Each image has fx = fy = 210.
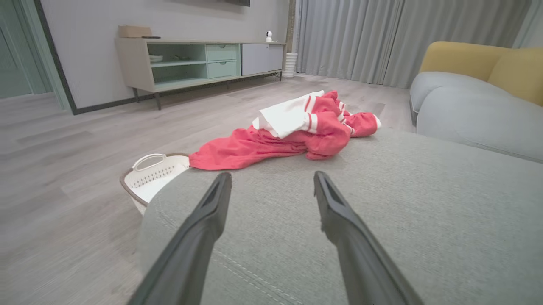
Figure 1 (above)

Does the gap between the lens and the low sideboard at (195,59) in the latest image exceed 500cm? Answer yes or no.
no
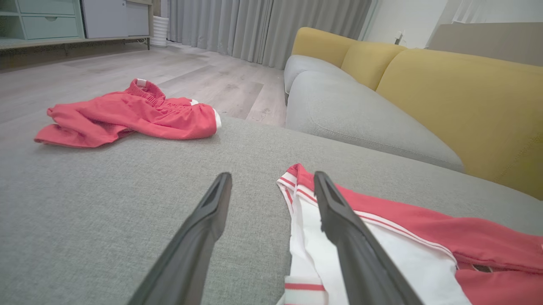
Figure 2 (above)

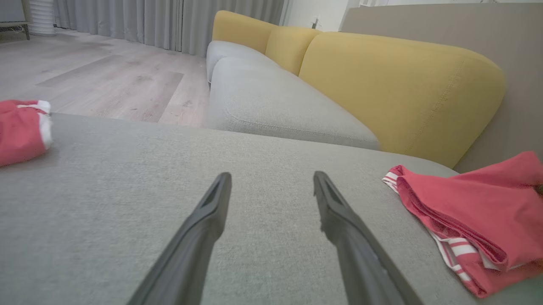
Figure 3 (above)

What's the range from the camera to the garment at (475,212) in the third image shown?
~23.9cm
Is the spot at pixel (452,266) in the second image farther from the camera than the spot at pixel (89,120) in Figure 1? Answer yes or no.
no
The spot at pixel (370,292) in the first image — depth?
~5.3cm
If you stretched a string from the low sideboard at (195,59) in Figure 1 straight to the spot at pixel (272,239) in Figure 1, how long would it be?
~209.4cm
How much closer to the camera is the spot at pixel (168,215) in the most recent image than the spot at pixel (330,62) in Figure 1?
345.6cm
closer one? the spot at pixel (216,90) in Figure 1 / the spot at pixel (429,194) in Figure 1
the spot at pixel (429,194) in Figure 1
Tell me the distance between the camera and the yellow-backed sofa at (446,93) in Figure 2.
~87.3cm
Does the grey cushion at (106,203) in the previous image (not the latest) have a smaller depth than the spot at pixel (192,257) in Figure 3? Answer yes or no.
no
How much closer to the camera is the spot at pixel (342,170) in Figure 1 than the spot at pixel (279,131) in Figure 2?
11.3cm
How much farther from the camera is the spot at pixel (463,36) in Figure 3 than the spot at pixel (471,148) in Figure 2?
11.5cm
